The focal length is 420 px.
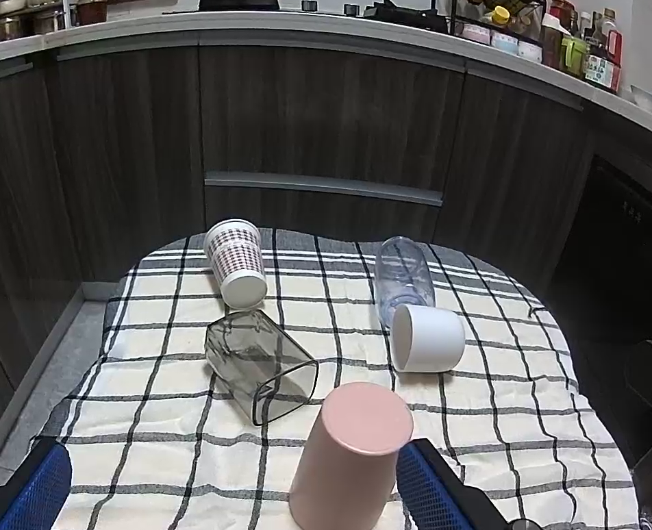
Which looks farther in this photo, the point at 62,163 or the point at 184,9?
the point at 184,9

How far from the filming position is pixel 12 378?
2.399 ft

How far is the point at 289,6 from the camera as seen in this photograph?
50.06 inches

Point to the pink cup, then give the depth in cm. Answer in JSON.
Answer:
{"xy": [350, 469], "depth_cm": 22.4}

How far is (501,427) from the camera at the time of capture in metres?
0.381

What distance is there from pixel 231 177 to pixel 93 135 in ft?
1.203

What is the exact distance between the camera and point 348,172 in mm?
1015

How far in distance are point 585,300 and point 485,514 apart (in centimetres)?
113.4

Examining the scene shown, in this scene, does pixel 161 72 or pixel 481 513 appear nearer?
pixel 481 513

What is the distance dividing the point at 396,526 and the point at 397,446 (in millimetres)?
113

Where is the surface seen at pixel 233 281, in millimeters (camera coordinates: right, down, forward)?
(-101, 17, 453)

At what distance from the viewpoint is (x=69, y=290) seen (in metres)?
1.029

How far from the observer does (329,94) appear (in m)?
0.907

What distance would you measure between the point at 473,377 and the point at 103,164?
3.136ft

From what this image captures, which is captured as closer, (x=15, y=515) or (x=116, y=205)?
(x=15, y=515)

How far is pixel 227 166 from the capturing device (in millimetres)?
981

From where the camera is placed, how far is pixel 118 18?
1.192m

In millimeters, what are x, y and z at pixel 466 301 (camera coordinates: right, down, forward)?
(196, 45, 560)
